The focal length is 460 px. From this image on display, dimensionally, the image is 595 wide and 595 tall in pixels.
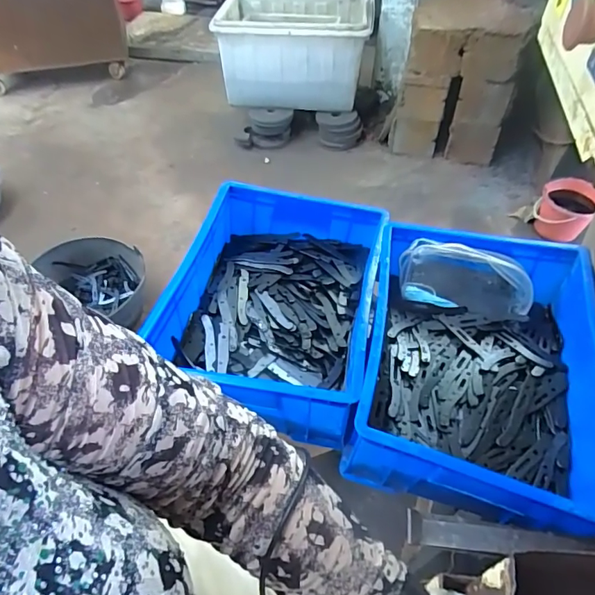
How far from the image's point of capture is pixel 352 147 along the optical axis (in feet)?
7.741

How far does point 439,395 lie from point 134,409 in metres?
0.516

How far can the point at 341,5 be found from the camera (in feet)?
7.651

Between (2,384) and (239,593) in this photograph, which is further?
(239,593)

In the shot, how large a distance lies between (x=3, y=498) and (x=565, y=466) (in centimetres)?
63.8

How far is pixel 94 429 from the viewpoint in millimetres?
220

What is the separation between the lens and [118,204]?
2110 mm

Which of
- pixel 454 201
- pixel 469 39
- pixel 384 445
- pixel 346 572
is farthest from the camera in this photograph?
pixel 454 201

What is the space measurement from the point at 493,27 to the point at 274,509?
2.061 meters

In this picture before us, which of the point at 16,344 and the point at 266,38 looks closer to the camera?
the point at 16,344

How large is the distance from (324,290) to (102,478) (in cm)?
58.0

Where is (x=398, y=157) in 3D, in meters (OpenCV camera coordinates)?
(0.508, -0.703, 2.347)

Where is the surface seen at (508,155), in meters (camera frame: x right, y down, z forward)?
(0.955, -0.642, 2.140)

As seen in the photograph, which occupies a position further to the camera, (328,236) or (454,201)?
(454,201)

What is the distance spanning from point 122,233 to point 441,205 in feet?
4.827

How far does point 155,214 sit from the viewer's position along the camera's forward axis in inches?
81.39

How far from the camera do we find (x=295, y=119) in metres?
2.257

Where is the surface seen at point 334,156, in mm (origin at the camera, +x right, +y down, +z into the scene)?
(183, -699, 2296)

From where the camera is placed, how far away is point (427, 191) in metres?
2.178

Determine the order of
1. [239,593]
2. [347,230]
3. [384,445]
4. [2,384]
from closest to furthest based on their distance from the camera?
[2,384] → [239,593] → [384,445] → [347,230]

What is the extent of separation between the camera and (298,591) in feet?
0.934

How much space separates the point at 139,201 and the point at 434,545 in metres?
1.937

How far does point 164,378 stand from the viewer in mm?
257
